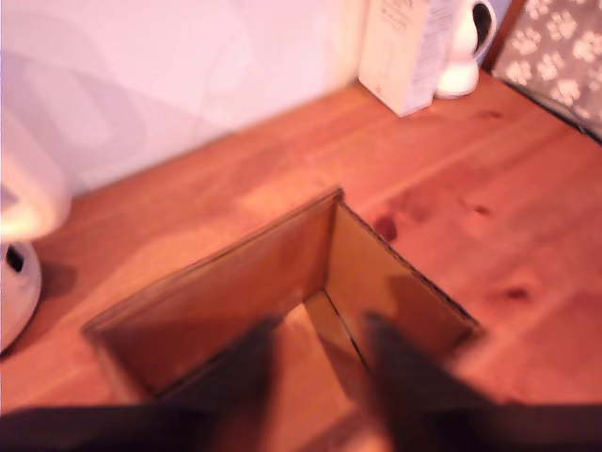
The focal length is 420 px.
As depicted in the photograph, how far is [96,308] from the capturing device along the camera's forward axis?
382mm

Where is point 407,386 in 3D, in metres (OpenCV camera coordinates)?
(0.021, 0.032, 0.087)

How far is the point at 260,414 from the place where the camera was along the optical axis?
10.5cm

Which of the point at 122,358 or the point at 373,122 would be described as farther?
the point at 373,122

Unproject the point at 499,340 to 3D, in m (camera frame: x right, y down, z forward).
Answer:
(0.171, 0.097, 0.373)

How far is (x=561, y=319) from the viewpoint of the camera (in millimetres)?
386

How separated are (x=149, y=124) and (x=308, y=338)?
28.5cm

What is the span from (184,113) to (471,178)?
330mm

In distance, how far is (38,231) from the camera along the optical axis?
28.9 centimetres

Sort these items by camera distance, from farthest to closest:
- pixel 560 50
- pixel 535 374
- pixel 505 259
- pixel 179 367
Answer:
1. pixel 560 50
2. pixel 505 259
3. pixel 535 374
4. pixel 179 367

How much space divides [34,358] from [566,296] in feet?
1.557

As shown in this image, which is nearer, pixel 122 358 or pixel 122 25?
pixel 122 358

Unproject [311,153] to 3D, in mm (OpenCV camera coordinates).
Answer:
(10, -90, 504)

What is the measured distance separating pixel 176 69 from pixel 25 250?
0.712 feet

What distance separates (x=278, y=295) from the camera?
1.009 feet

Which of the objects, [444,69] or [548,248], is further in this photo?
[444,69]

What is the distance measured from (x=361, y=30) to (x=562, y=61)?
0.260 m

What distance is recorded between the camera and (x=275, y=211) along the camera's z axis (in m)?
0.451

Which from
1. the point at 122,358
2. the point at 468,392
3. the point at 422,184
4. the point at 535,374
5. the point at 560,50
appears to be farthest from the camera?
the point at 560,50

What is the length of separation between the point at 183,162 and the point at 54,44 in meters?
0.174

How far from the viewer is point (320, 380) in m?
0.312

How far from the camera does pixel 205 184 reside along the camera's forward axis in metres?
0.472

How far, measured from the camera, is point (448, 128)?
21.10 inches
